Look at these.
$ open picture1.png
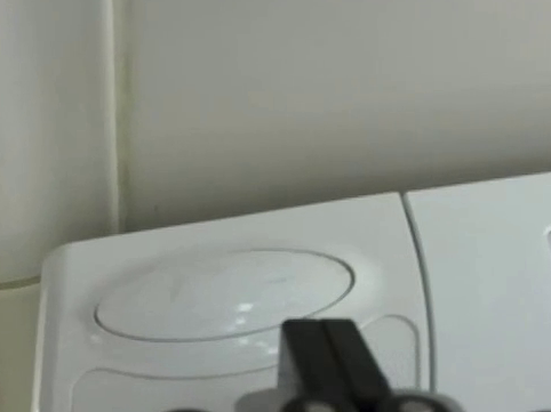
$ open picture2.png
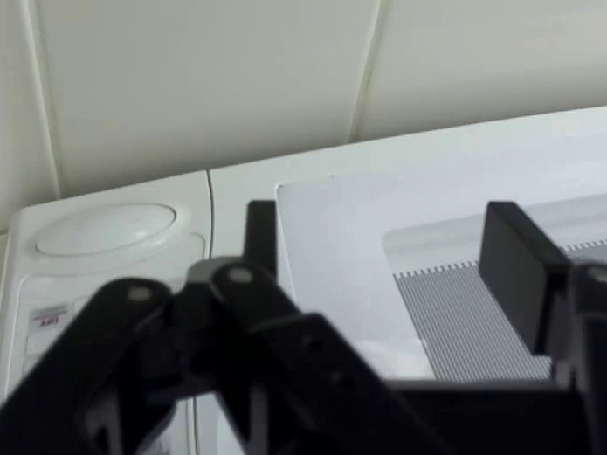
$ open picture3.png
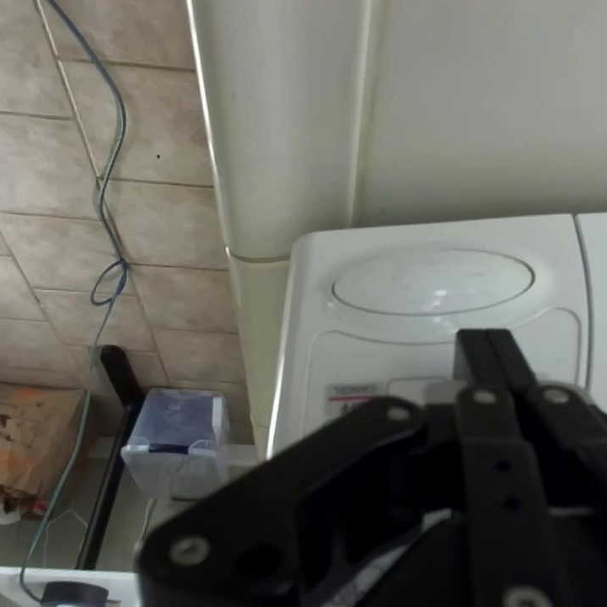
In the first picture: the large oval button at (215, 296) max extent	64 mm
